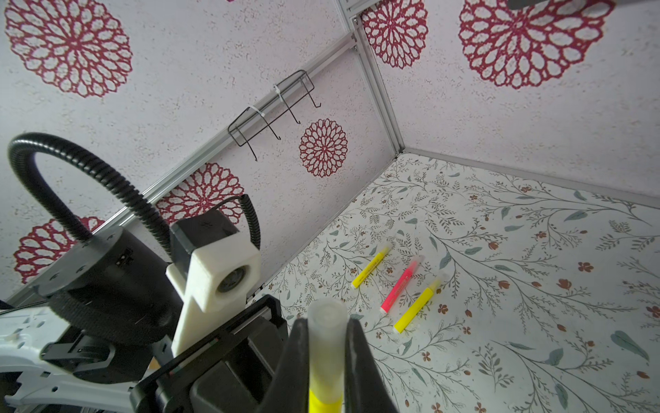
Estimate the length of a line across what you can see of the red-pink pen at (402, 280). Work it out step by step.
True span: about 13.5 cm
Endpoints: (382, 312), (420, 255)
Span in the image = sqrt((420 - 382)^2 + (312 - 255)^2) = 69 px
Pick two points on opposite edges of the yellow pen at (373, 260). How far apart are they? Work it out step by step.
True span: about 12.8 cm
Endpoints: (352, 285), (389, 242)
Span in the image = sqrt((389 - 352)^2 + (285 - 242)^2) = 57 px
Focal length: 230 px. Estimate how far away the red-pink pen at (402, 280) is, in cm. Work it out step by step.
Depth = focal length * true span / span in the image = 230 * 13.5 / 69 = 45.0 cm
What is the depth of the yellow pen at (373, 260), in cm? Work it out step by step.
Depth = focal length * true span / span in the image = 230 * 12.8 / 57 = 51.6 cm
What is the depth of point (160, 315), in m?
0.188
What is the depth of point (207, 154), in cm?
56.3
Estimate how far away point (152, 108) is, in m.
0.508
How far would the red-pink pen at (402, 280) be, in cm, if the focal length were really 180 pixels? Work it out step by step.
Depth = focal length * true span / span in the image = 180 * 13.5 / 69 = 35.2 cm
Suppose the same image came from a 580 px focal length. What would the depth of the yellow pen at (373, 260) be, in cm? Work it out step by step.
Depth = focal length * true span / span in the image = 580 * 12.8 / 57 = 130.2 cm
